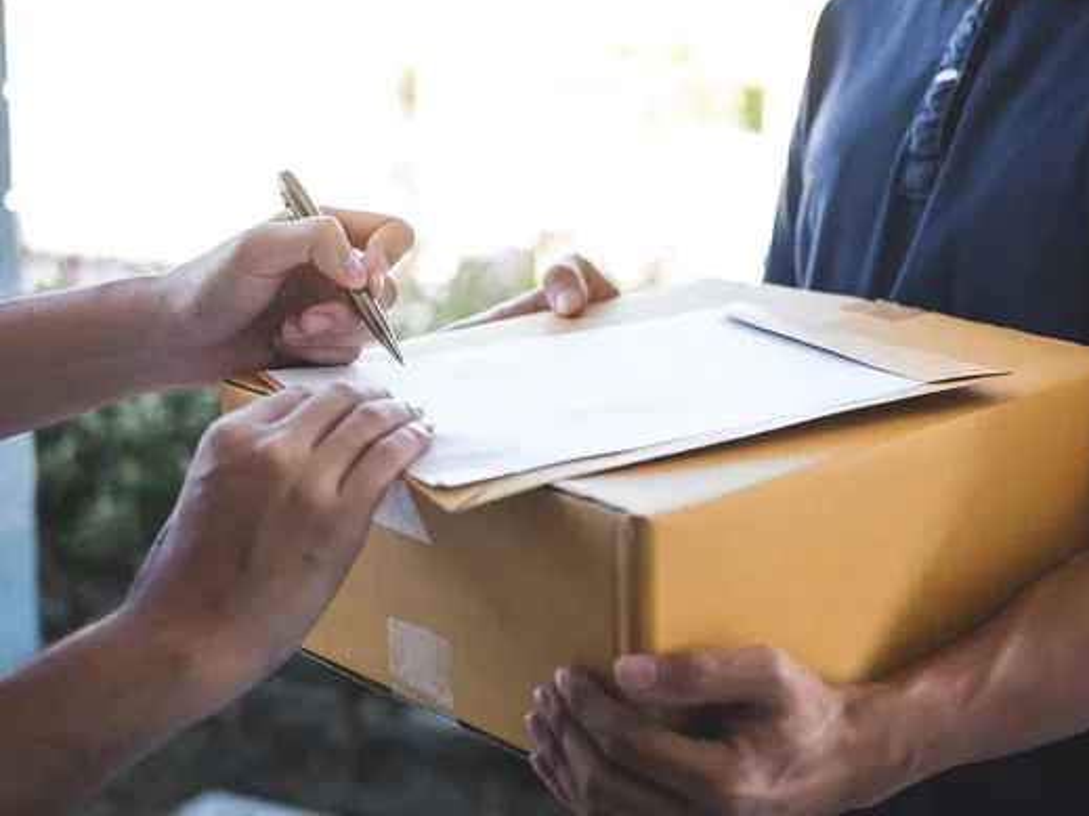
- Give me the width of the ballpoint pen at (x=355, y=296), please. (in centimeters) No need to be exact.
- 1 cm
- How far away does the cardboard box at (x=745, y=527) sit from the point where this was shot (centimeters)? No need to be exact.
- 90 cm
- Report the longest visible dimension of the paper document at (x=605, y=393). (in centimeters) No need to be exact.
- 33 cm
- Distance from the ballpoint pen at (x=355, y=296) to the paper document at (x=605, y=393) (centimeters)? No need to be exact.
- 16 cm
